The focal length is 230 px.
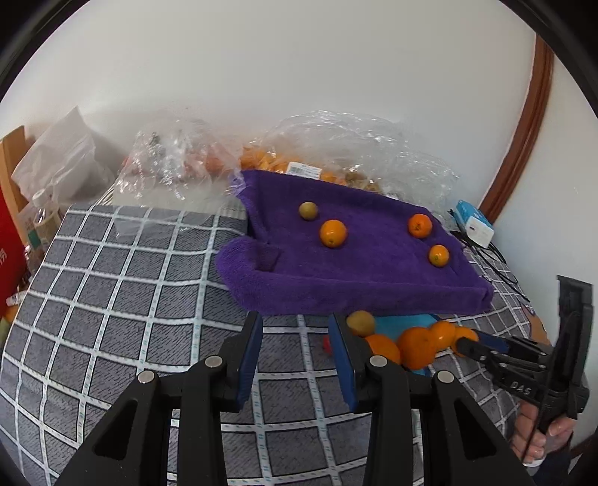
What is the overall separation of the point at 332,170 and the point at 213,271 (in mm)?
297

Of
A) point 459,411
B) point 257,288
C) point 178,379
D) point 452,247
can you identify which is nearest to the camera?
point 459,411

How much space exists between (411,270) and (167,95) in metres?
0.540

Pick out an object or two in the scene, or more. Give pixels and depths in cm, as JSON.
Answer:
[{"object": "grey checked cloth", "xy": [112, 298], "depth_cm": 15.1}, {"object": "purple towel-covered tray", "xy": [354, 283], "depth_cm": 18.8}]

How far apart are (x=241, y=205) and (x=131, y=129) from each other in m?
0.363

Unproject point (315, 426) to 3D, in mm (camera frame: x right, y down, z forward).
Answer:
(14, 115, 126)

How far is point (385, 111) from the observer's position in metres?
0.396

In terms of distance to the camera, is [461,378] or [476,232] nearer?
[461,378]

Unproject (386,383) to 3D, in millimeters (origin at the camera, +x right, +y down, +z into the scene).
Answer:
(30, 42, 64)

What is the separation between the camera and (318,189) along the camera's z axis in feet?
1.101

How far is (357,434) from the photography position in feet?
0.407

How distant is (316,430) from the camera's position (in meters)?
0.124

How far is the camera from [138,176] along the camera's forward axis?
230 millimetres

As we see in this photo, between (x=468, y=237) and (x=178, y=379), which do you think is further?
(x=468, y=237)

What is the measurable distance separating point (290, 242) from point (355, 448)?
0.213m

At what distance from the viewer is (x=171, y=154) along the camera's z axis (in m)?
0.259

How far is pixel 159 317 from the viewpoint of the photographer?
0.512 ft

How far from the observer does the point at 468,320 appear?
0.783 ft
